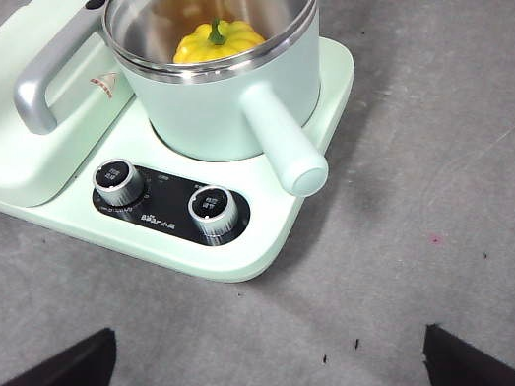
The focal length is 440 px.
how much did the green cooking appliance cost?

Can't tell its price from the photo.

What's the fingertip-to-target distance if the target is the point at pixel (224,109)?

22.4 centimetres

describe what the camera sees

A pale green cooking appliance with two control knobs sits on a grey surface, holding a pot with a yellow squash-like item in it, with dark gripper tips at the bottom corners of the view.

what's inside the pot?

A small yellow pumpkin or squash with a green stem is in the pot.

